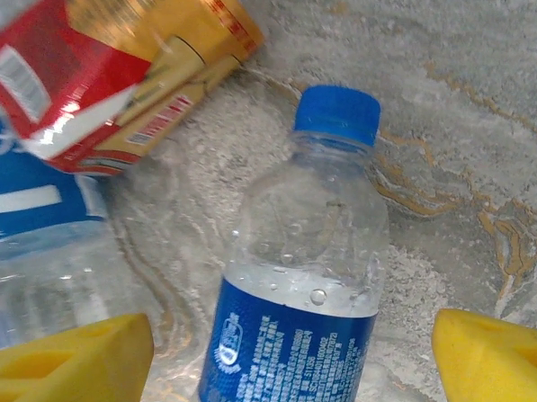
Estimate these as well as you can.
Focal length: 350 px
> How far is it, along the gripper's heading, from the fingertips to the red-orange bottle @ (99,80) (cm)? Format: JSON
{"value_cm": 5.2}
> How far would my fingertips travel in a straight line to get to the small blue-labelled bottle @ (300,304) (cm)? Format: JSON
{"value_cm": 0.9}
> Relative to my fingertips, how far to the side is the red-orange bottle @ (99,80) (cm)? Format: JSON Count left as positive.
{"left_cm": 6.4}
> How much do I need to move up or down, in my own frame, to center the gripper on the red-orange bottle @ (99,80) (cm)? Format: JSON Count up as positive.
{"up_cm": 5.7}
